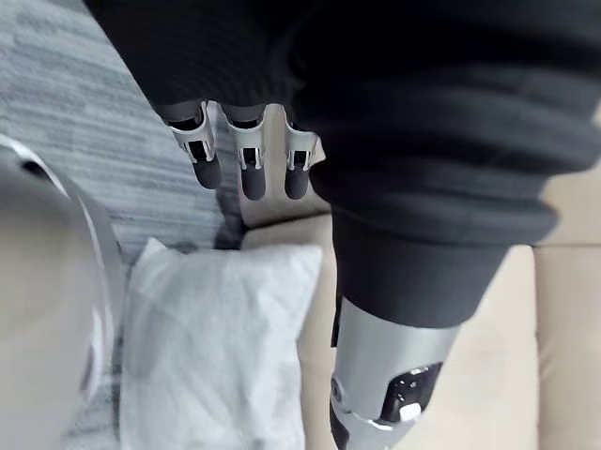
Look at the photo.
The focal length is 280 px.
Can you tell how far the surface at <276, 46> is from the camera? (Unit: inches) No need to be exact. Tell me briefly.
The surface at <276, 46> sits 2 inches from the camera.

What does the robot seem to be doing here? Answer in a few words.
Possibly reaching for a pillow

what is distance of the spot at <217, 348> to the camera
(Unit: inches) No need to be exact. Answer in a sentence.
The spot at <217, 348> lies at roughly 16 inches from the camera.

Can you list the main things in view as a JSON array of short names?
["robot hand", "pillow", "sofa", "rug or carpet", "pale rounded object"]

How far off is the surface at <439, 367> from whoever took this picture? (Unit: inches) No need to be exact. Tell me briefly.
The camera depth at the surface at <439, 367> is 3 inches.

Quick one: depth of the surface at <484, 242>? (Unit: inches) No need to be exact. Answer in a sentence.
The range from the camera to the surface at <484, 242> is 2 inches.

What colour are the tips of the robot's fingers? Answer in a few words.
Dark grey or black

